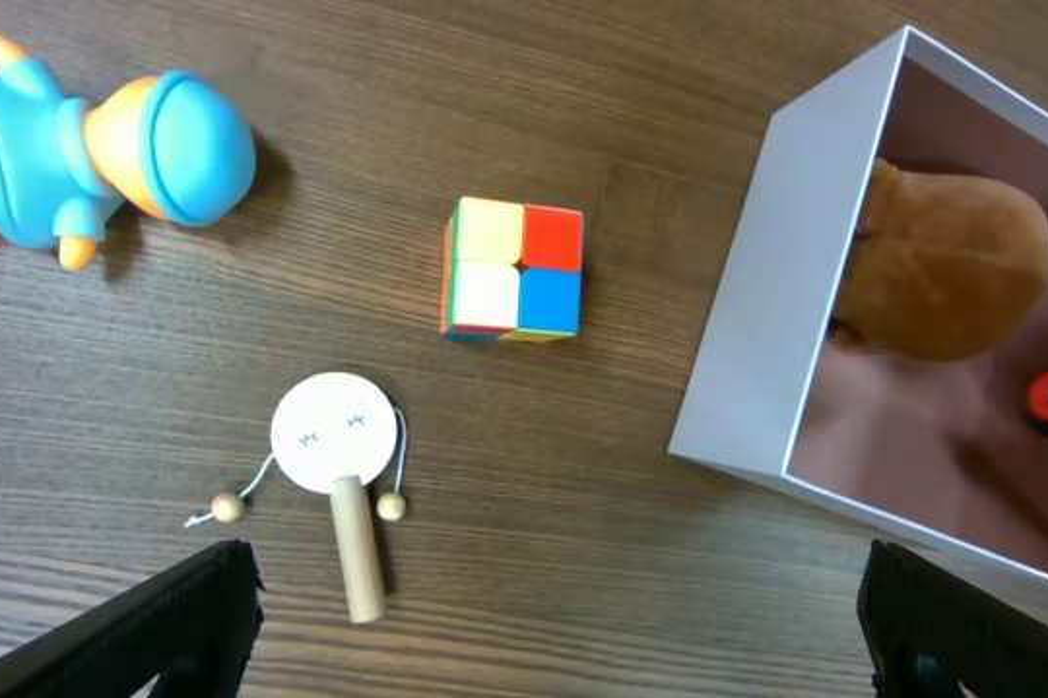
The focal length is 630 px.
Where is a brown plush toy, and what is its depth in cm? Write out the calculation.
Location: (949, 262)
Edges: (929, 360), (966, 175)
Size in the image = √((966 - 929)² + (360 - 175)²) = 189 px
Actual size ≈ 8.5 cm
Depth = focal length × actual size / size in the image = 630 × 8.5 / 189 = 28.3 cm
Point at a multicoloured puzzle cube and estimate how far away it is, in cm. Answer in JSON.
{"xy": [517, 268], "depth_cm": 24.5}
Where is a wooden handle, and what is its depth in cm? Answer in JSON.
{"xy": [358, 551], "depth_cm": 25.5}
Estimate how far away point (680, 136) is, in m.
0.325
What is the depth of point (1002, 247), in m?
0.271
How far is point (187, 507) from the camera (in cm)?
25.2
